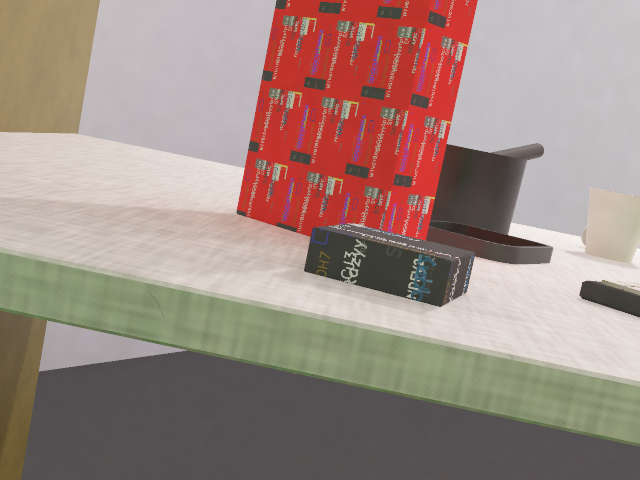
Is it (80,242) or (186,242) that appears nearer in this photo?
(80,242)

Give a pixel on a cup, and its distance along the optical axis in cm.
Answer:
(613, 225), 103.3 cm

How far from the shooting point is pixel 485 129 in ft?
13.729

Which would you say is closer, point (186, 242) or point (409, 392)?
point (409, 392)

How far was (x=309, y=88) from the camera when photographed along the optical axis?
2.268 ft

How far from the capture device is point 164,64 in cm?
326.6

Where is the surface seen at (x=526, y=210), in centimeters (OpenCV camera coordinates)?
(95.3, -13.6, 406.9)

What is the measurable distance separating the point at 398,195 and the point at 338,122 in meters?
0.076

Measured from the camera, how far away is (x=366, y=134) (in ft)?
2.142

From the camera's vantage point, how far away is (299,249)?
0.606 m

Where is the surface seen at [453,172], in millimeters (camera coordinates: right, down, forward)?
(156, -79, 1028)

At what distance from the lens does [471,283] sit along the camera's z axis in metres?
0.610

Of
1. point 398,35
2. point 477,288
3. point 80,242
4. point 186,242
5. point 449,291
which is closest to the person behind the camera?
point 80,242

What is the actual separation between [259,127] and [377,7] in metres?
0.143

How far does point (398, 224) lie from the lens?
65.3cm

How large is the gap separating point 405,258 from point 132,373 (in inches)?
116.14

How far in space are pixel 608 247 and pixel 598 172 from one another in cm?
299.7

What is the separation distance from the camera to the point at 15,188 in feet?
2.047

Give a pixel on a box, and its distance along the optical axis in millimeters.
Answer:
[390, 263], 499 millimeters
